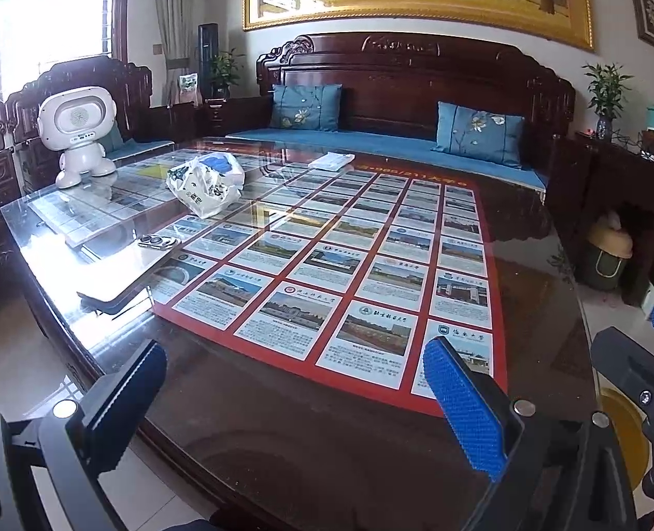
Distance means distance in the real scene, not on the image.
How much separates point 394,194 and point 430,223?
14.0 centimetres

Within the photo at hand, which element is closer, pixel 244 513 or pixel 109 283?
pixel 244 513

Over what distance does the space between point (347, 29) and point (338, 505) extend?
228.8 cm

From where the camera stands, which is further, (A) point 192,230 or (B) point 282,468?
(A) point 192,230

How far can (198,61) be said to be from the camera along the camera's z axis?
1.946 m

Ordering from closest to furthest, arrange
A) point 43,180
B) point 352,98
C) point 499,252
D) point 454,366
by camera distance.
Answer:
point 454,366
point 499,252
point 43,180
point 352,98

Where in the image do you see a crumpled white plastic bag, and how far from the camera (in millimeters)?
(204, 185), 509 millimeters

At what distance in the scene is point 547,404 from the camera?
0.212 m

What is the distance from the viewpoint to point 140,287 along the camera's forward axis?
1.079 ft

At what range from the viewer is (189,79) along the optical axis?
5.869ft

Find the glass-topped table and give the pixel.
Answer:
(532,269)

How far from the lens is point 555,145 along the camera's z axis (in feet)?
3.205

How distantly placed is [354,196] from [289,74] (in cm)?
183.2

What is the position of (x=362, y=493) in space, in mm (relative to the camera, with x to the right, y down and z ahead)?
(26, 144, 164)

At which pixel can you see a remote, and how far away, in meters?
(123,287), 0.309 meters

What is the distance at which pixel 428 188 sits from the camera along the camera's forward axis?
68.7cm

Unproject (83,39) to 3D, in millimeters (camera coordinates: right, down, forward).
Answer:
(-1725, -1644, 1345)

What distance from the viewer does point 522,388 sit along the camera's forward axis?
0.230m

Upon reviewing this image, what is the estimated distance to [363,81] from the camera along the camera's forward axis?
1754 millimetres

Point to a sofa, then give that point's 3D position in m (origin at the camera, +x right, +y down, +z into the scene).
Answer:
[398, 134], at (0.448, -0.788, 1.802)

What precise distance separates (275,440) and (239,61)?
267.2 cm
